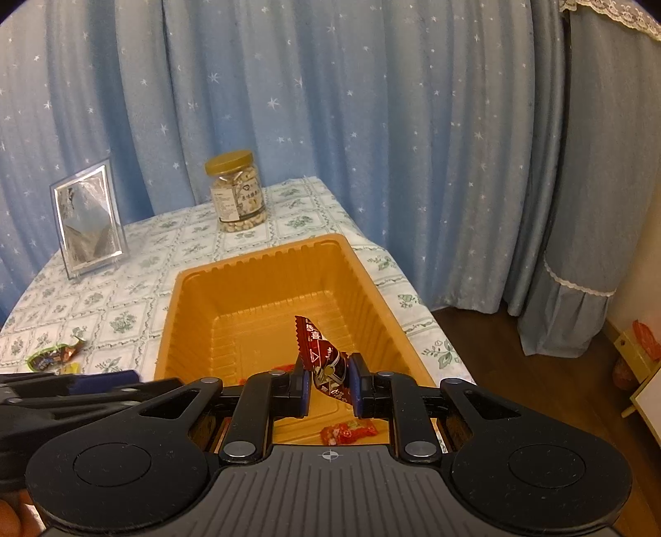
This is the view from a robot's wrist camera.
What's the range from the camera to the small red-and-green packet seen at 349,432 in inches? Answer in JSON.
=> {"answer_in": 8.7}
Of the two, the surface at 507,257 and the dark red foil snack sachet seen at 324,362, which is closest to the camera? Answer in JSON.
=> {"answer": "dark red foil snack sachet seen at 324,362"}
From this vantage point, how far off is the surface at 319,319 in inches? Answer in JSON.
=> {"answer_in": 14.2}
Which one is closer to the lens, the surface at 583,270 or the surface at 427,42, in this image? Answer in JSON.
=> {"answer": "surface at 427,42"}
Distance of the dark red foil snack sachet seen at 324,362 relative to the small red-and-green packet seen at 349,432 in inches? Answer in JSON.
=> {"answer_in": 5.0}
